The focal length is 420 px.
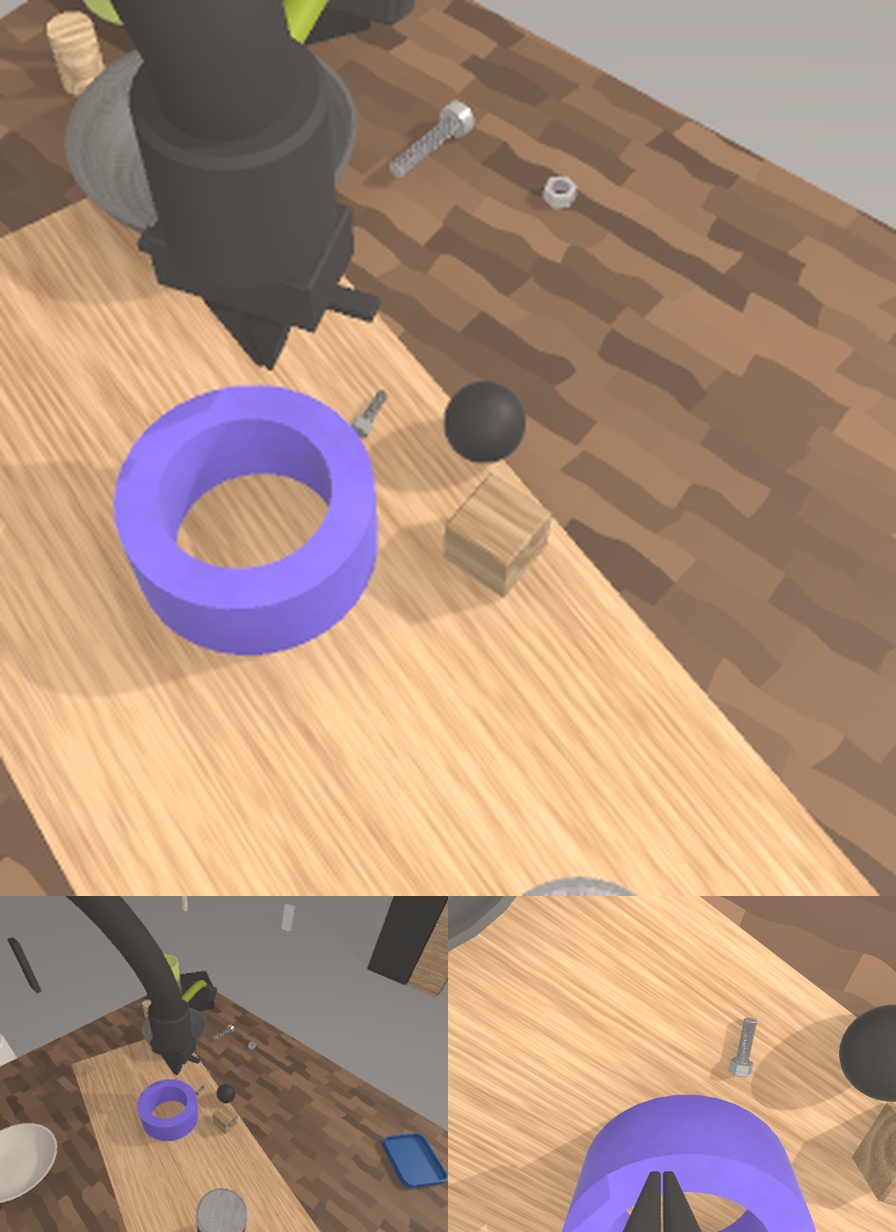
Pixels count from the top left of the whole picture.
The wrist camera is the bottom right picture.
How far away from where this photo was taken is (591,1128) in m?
0.217

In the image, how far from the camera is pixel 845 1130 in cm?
21.5

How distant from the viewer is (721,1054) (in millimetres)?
199

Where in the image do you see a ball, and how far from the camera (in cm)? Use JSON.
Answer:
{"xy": [894, 1053], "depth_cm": 15.8}

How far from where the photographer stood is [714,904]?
0.172m

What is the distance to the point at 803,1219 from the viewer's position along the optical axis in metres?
0.177

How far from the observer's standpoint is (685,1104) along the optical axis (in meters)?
0.199

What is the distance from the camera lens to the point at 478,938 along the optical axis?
17.8 centimetres

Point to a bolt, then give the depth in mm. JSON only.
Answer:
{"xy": [744, 1050], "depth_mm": 190}

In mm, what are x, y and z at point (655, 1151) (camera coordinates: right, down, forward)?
(-7, 35, 168)

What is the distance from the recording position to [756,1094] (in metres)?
0.208
